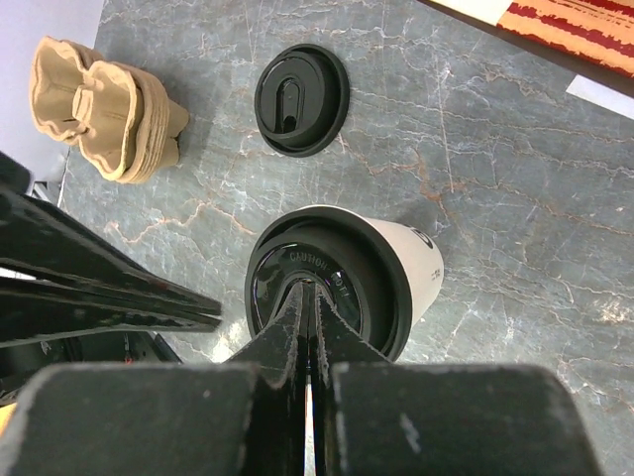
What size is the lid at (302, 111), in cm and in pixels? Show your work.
True size ~ 8.8 cm
Endpoints: (302, 45), (302, 156)
Size in pixels = 156 - 45 = 111 px
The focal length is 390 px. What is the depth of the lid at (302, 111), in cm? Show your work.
Depth = focal length * true size / size in pixels = 390 * 8.8 / 111 = 30.9 cm
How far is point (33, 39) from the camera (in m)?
0.51
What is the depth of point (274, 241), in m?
0.18
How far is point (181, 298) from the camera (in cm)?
12.8
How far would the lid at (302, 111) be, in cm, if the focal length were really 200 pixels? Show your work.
Depth = focal length * true size / size in pixels = 200 * 8.8 / 111 = 15.9 cm
